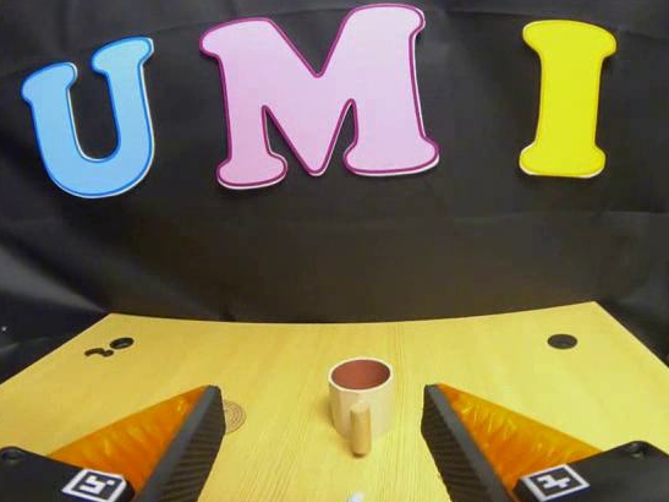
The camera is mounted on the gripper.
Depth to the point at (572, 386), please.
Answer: 44.5 cm
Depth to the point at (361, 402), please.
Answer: 37.9 cm
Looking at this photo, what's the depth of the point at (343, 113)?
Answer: 54.8 cm
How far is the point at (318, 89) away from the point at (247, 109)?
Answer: 11.3 cm
